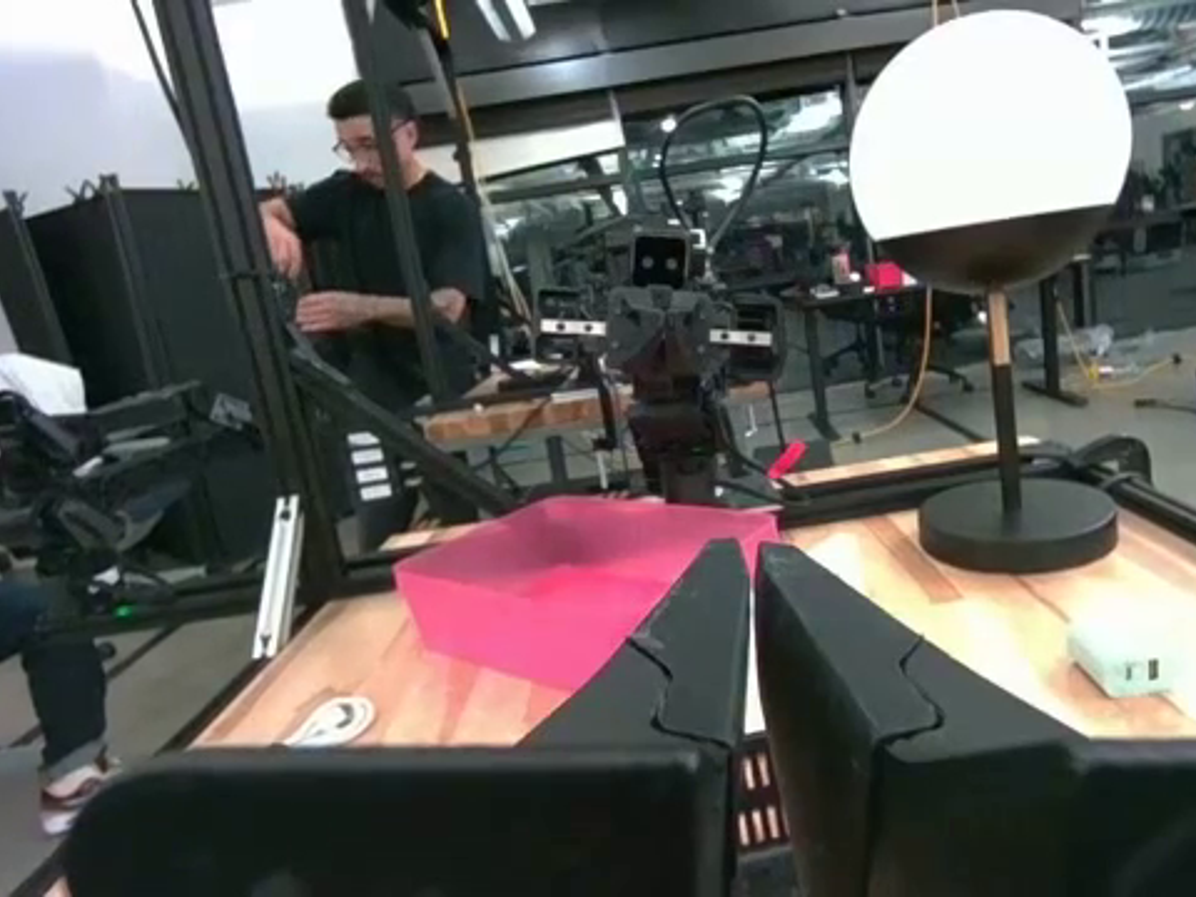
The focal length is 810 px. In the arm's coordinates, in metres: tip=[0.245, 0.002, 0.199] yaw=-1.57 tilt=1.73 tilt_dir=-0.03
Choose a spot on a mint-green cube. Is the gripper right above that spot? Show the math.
Mint-green cube: at (1132, 654)
Going straight down, the gripper lands: below the picture
Gap right in the picture: about 0.203 m
Gap up in the picture: about 0.312 m
Picture right, in the arm's axes = (cos(yaw), sin(yaw)) = (cos(-1.57), sin(-1.57)) = (0.001, -1.000)
Picture up, in the arm's axes = (-sin(yaw), cos(yaw)) = (1.000, 0.001)
Move = gap right * picture right + gap up * picture up = 0.203 * (0.001, -1.000) + 0.312 * (1.000, 0.001) = (0.312, -0.203) m
Goal = tip + move = (0.245, 0.002) + (0.312, -0.203) = (0.557, -0.201) m
Distance to move = sqrt(0.312^2 + (-0.203)^2) = 0.372 m
Lined up (within 0.02 m)? 0.372 >= 0.02, so no
